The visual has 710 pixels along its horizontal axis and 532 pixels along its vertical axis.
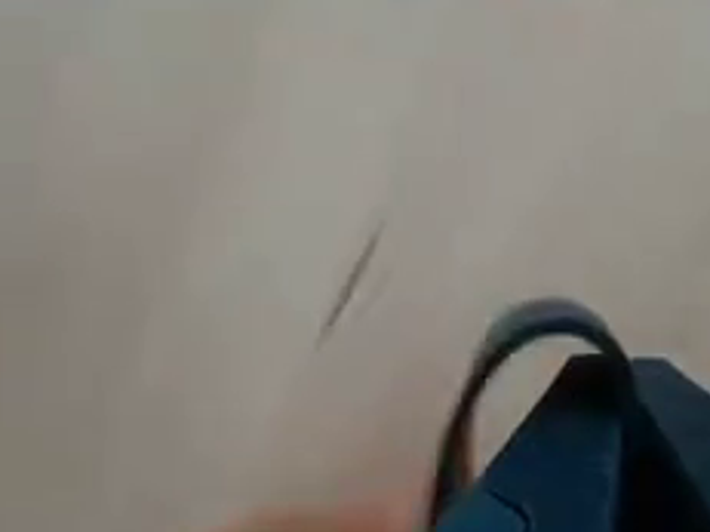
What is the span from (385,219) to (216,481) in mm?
86

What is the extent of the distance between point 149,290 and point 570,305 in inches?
4.62

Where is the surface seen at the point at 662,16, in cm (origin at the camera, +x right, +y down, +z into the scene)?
(8.3, -6.7, 25.8)

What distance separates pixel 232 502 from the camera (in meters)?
0.285

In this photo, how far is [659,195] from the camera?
25.9cm

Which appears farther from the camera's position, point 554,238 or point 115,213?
point 115,213

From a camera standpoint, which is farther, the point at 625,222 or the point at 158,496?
the point at 158,496

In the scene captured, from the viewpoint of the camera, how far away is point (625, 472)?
0.081 m

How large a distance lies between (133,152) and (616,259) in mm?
138

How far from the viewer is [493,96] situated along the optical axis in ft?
0.879

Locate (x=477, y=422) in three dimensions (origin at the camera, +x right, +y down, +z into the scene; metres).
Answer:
(0.034, 0.042, 0.270)

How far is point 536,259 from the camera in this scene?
26.6 cm

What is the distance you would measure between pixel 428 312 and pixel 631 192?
0.210 ft

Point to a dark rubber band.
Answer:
(533, 330)

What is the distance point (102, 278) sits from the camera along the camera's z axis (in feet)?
0.959

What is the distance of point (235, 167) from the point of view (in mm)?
284

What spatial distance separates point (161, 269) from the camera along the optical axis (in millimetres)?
289
